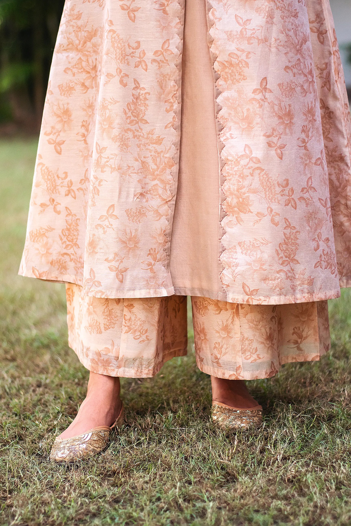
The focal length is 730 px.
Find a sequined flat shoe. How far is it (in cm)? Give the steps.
Location: (83, 443)
Opposite edges: (50, 459), (124, 420)
Size in pixels = √((124 − 50)² + (459 − 420)²) = 84 px
Actual size ≈ 14.5 cm
Distance = focal length × actual size / size in pixels = 730 × 14.5 / 84 = 126.0 cm
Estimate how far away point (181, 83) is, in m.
1.231
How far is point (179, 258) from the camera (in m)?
1.271
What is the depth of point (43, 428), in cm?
135.7
